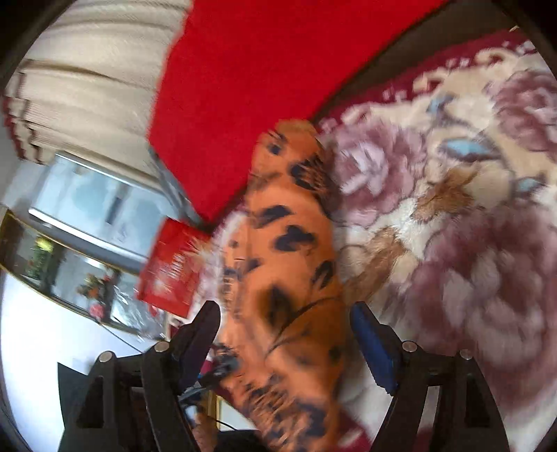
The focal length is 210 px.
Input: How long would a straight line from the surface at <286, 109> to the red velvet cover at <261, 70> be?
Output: ~0.095 m
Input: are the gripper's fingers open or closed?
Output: open
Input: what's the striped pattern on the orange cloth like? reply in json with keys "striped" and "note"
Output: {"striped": false, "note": "the orange cloth isn't striped, it has dark blotchy spots on it"}
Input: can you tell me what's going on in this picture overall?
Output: a black two-fingered gripper is reaching toward a bunched-up orange cloth with dark markings, which is lying on floral fabric. there's a plain red surface behind it, and a bright window with pale curtains off to the left. the view looks tilted and the background is blurry.
